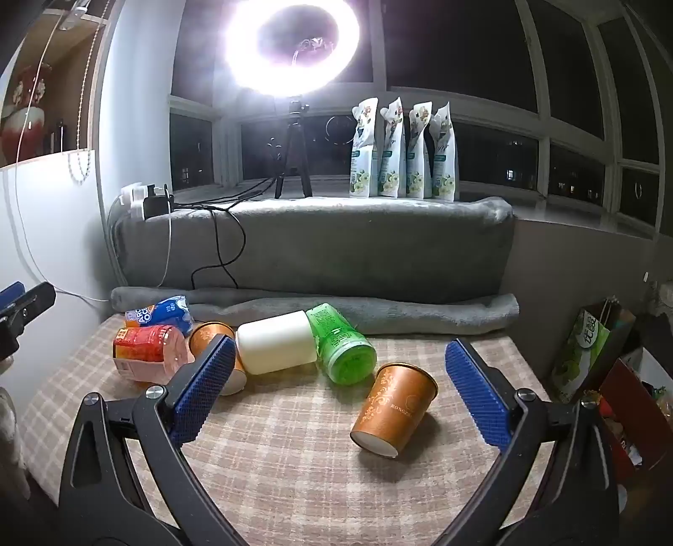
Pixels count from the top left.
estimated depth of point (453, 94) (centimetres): 89.7
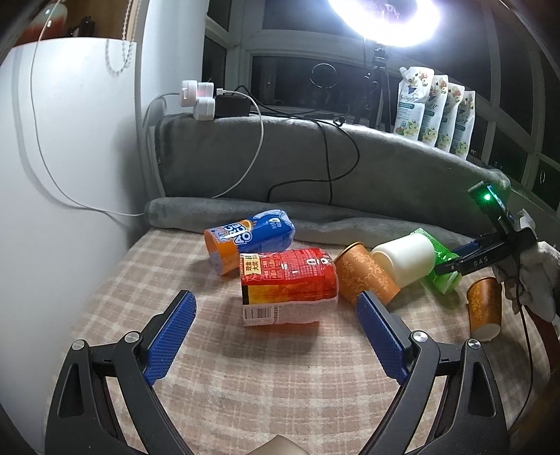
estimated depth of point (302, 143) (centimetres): 33.0
